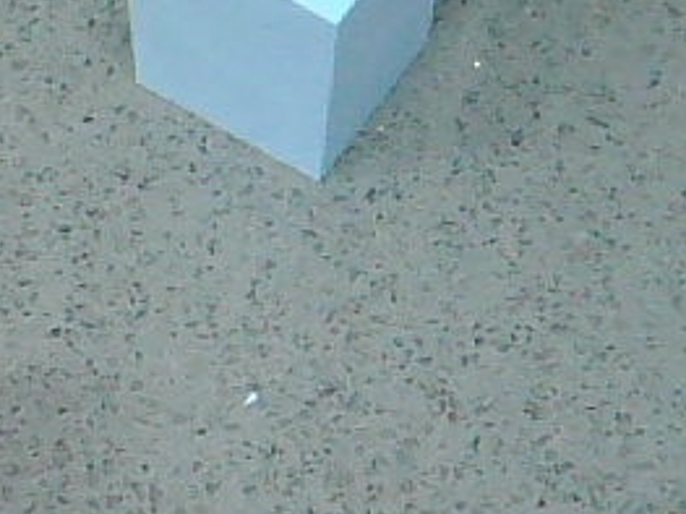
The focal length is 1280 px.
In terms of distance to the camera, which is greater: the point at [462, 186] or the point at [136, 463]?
the point at [462, 186]

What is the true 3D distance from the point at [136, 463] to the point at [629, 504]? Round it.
0.11m

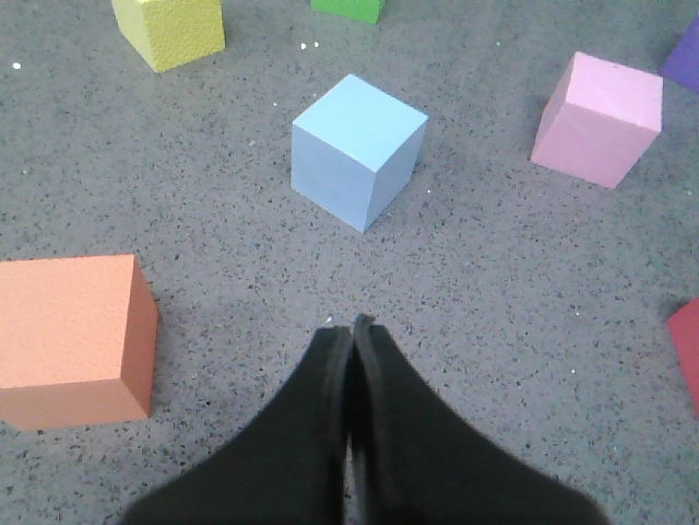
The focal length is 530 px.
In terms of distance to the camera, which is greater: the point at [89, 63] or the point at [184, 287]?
the point at [89, 63]

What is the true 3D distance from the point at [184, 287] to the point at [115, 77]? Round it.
0.19m

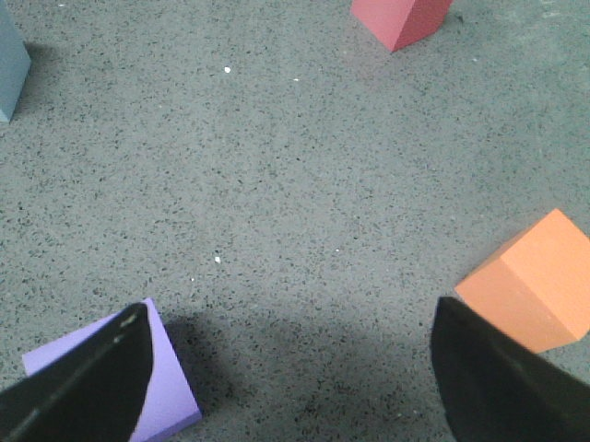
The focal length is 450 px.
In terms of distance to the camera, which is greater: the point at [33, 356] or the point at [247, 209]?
the point at [247, 209]

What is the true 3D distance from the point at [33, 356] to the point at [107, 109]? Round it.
0.20m

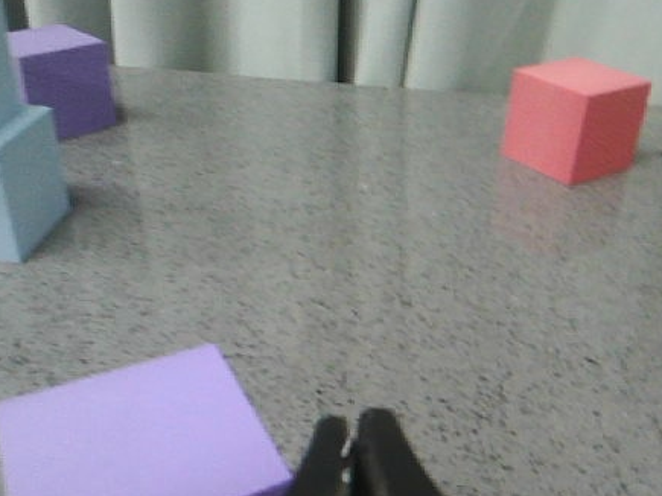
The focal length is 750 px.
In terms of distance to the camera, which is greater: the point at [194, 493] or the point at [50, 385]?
the point at [50, 385]

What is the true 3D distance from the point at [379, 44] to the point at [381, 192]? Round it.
0.22m

